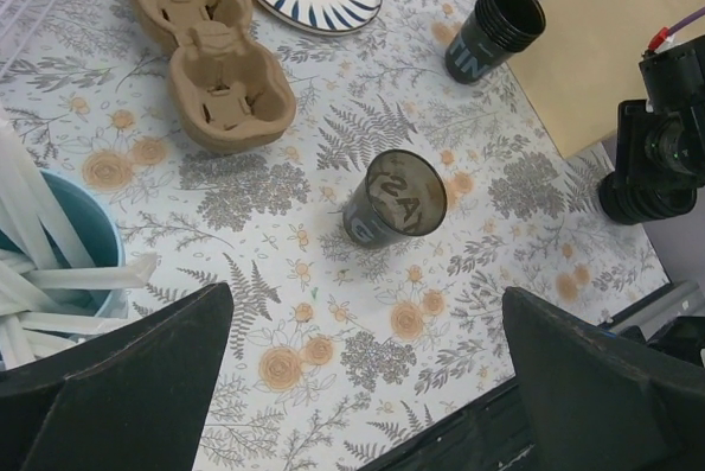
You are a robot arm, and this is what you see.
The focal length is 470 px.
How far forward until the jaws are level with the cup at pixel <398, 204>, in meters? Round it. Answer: 0.28
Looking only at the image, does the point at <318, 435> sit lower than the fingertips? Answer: yes
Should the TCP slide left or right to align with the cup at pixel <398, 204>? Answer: right
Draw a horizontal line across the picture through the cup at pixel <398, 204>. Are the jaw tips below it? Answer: yes
